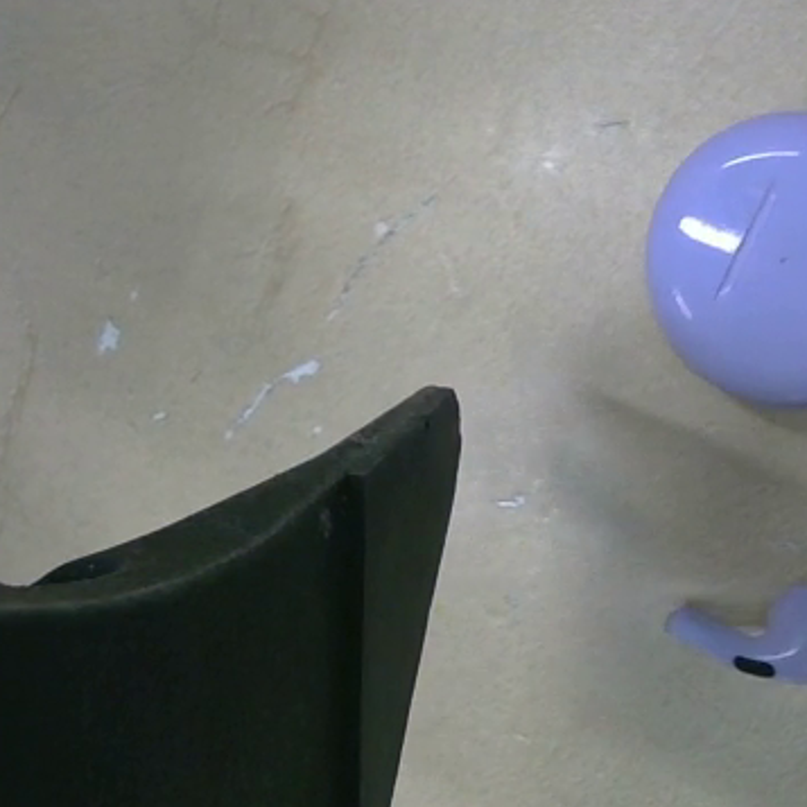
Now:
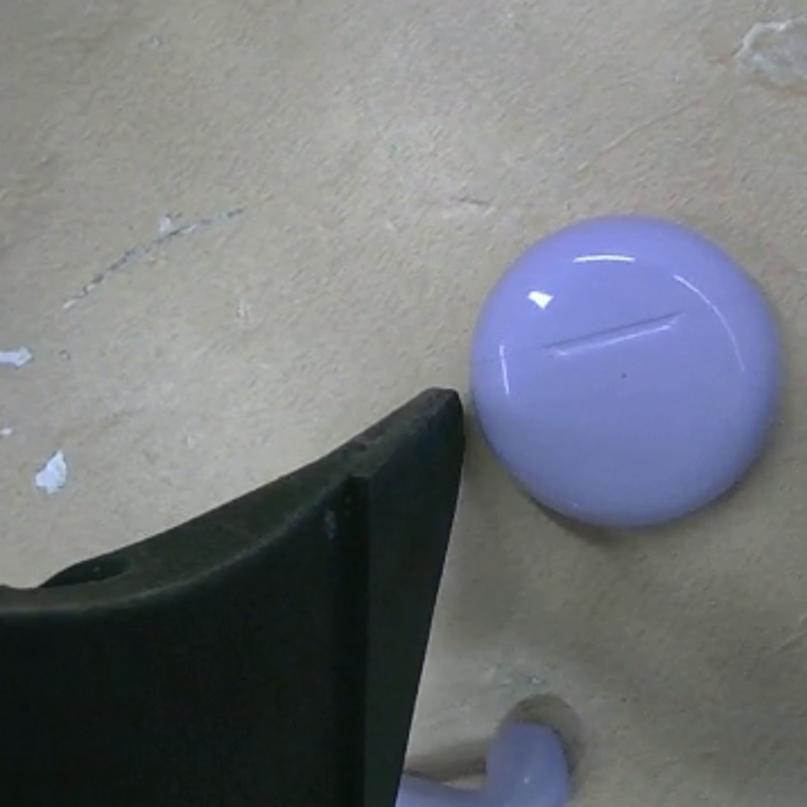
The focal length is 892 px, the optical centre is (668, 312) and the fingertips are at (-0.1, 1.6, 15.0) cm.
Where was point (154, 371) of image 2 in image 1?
[405, 351]
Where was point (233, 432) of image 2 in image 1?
[478, 384]
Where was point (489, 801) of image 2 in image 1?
[769, 647]
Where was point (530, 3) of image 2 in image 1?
out of view
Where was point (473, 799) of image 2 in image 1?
[756, 643]
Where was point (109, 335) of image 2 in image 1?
[366, 331]
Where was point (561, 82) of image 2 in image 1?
out of view
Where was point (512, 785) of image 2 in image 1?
[790, 634]
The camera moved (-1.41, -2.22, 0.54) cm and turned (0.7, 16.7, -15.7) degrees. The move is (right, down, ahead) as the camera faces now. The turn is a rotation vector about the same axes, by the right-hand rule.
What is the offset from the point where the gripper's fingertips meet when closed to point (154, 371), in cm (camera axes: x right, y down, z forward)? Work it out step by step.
Same point in image 1: (405, 351)
Lens distortion: small
Without the rotation = (405, 351) rotated by (-0.7, -16.7, 15.7) degrees = (87, 246)
Disparity in y = 246 − 371 = -125 px
Pixels from centre = 246 − 312 = -66 px
Depth = (focal length × move down − pixels from centre × move ahead) ÷ disparity = (892 × (-2.22) − (-66) × 0.54) ÷ (-125) = (-1980.24 − (-35.64)) ÷ (-125) = -1944.6 ÷ (-125) = 15.6 cm
Right of the camera = (x − centre x) × depth ÷ focal length = (154 − 668) × 15.6 ÷ 892 = -9.0 cm
Down from the camera = (y − centre y) × depth ÷ focal length = (371 − 312) × 15.6 ÷ 892 = 1.0 cm
From the fingertips = (right, down, depth) − fingertips = (-9.0, 1.0, 15.6) − (-0.1, 1.6, 15.0) = (-8.9, -0.6, 0.6) cm
Between the fingers? no
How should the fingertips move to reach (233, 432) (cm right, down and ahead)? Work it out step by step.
Same point in image 1: (478, 384)
Lens distortion: small
Without the rotation = (478, 384) rotated by (-0.7, -16.7, 15.7) degrees = (166, 305)
Disparity in y = 305 − 432 = -127 px
Pixels from centre = 305 − 312 = -7 px
Depth = (focal length × move down − pixels from centre × move ahead) ÷ disparity = (892 × (-2.22) − (-7) × 0.54) ÷ (-127) = (-1980.24 − (-3.78)) ÷ (-127) = -1976.46 ÷ (-127) = 15.6 cm
Right of the camera = (x − centre x) × depth ÷ focal length = (233 − 668) × 15.6 ÷ 892 = -7.6 cm
Down from the camera = (y − centre y) × depth ÷ focal length = (432 − 312) × 15.6 ÷ 892 = 2.1 cm
From the fingertips = (right, down, depth) − fingertips = (-7.6, 2.1, 15.6) − (-0.1, 1.6, 15.0) = (-7.5, 0.5, 0.6) cm
Between the fingers? no
